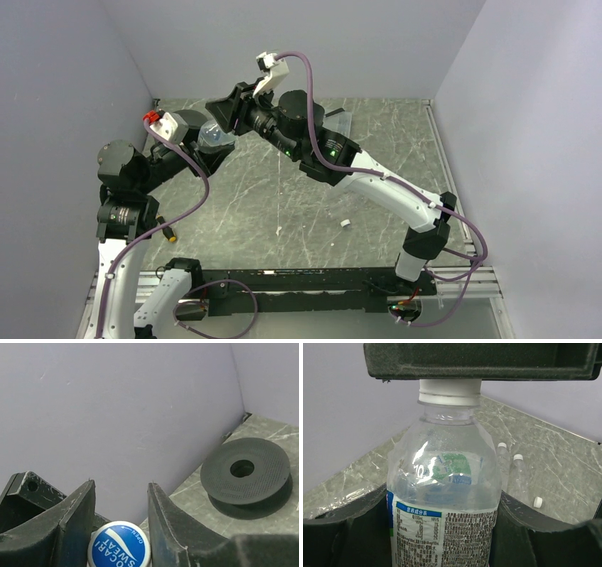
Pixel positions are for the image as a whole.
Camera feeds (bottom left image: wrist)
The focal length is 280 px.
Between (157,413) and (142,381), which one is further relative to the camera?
(157,413)

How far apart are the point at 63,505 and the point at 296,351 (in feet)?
2.239

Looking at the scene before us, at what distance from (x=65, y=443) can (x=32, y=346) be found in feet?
0.663

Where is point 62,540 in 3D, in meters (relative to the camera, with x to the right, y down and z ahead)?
(-0.027, 0.027, 0.085)

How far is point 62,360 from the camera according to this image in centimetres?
52.7

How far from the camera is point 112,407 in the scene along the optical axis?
0.622 m

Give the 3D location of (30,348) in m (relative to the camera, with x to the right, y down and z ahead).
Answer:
(-0.218, -0.194, 0.489)

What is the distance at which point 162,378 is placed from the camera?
67.5 centimetres

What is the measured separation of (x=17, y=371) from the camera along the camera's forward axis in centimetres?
48.8

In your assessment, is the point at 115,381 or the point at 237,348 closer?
the point at 115,381

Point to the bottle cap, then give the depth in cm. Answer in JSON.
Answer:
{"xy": [118, 552], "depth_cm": 12.1}

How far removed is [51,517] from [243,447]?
0.671 m

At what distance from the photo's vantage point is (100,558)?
119mm

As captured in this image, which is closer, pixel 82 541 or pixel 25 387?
pixel 82 541

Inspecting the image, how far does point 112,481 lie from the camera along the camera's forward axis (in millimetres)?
690

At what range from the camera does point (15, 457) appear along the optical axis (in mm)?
532

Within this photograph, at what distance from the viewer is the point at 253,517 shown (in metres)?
0.642

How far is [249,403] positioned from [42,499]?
0.796m
